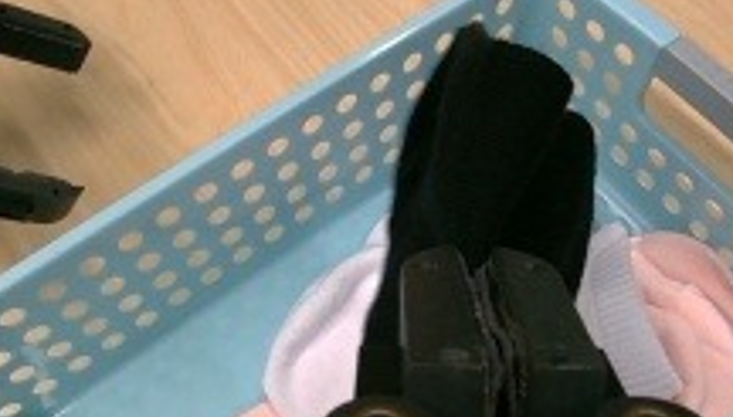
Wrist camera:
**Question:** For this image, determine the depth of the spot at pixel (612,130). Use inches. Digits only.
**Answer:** 11.7

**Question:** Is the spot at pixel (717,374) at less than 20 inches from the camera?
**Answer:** Yes.

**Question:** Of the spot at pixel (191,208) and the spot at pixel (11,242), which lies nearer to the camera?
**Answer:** spot at pixel (191,208)

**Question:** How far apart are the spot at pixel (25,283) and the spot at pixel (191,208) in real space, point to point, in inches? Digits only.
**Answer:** 2.3

